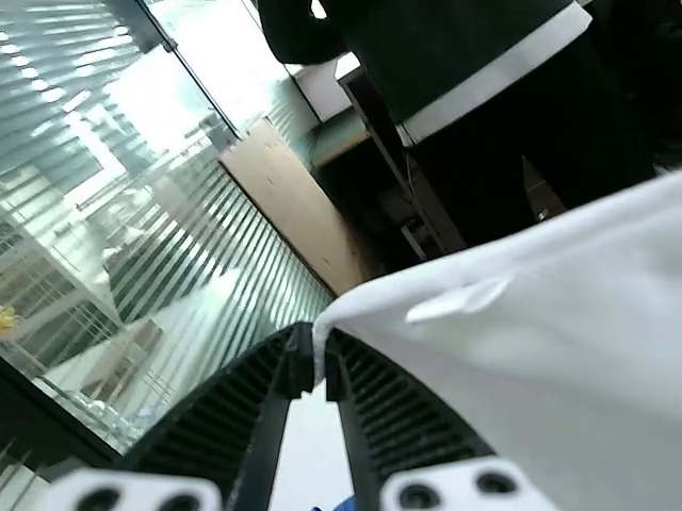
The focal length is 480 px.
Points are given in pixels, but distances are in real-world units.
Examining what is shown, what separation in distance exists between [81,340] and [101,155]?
50.7 cm

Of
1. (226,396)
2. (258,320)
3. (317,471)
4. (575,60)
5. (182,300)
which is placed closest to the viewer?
(226,396)

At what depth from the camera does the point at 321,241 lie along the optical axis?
1.913 metres

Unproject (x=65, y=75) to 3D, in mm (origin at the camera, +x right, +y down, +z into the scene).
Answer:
(-693, -456, 1217)

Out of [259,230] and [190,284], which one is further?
[259,230]

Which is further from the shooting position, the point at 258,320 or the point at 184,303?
the point at 258,320

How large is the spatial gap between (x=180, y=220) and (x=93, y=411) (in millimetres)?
615

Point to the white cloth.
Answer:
[512,352]

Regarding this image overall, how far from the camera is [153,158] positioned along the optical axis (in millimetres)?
1374

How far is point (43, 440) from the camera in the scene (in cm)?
62.8

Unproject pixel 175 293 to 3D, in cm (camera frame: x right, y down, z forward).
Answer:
(-40.2, 9.2, 117.6)

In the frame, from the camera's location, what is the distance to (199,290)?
4.130ft

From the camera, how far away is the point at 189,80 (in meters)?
1.775

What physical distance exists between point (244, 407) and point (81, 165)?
1.200 m

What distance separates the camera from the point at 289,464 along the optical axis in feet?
1.844

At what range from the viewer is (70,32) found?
1.318 meters

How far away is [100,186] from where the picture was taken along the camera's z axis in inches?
44.81

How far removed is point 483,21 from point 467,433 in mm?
826
